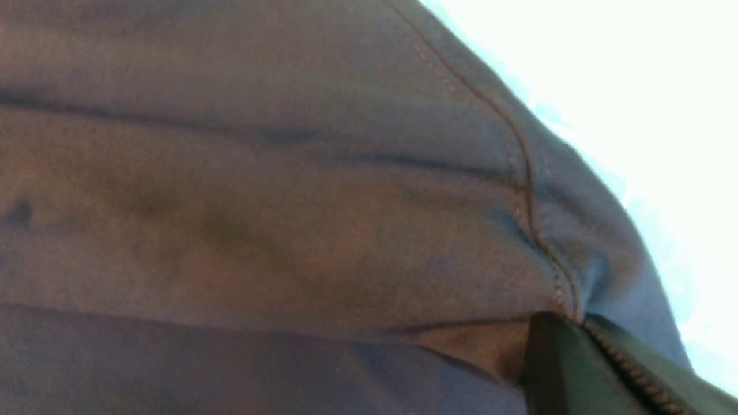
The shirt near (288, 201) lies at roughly 0.151 meters from the camera.
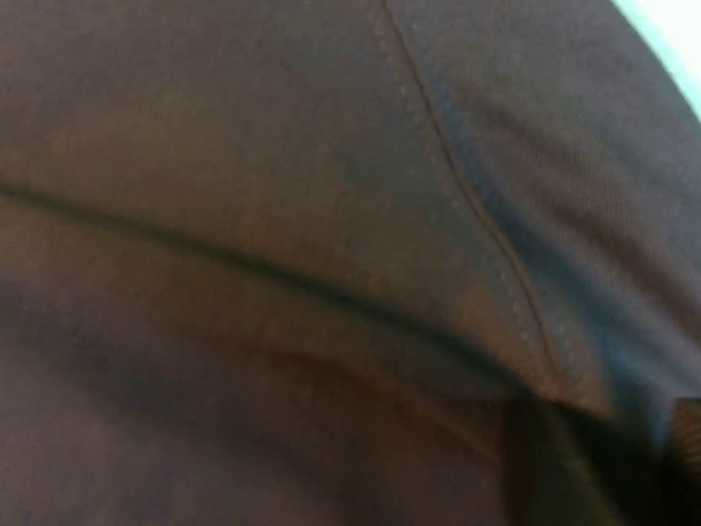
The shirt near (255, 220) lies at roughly 0.114 meters from the camera.
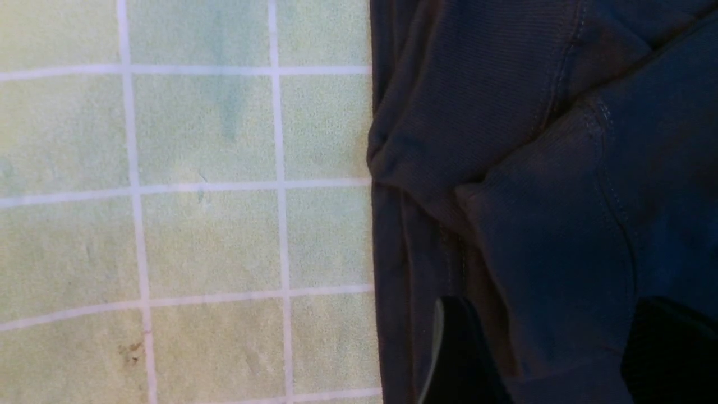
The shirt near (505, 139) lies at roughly 0.185 meters from the camera.
